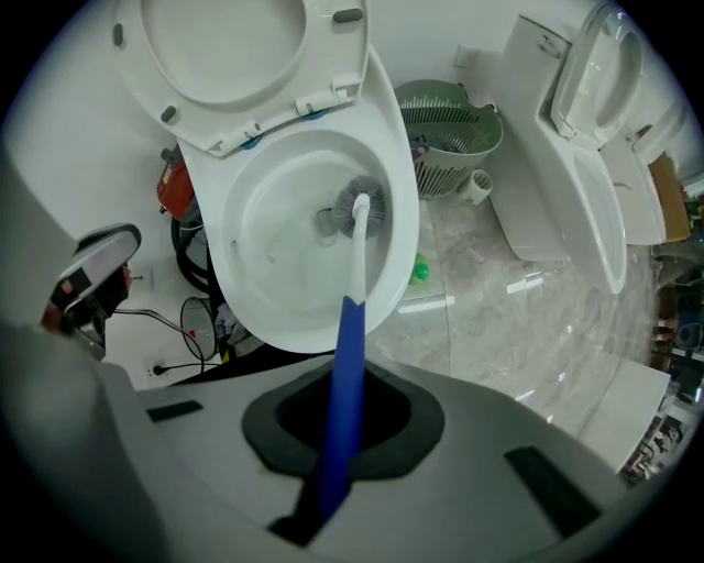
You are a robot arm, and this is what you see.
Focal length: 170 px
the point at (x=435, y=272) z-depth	585 millimeters
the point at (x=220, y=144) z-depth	222 millimeters
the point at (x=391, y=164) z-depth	215 millimeters
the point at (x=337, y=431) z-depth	61 millimeters
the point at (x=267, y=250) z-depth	352 millimeters
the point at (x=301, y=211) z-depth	437 millimeters
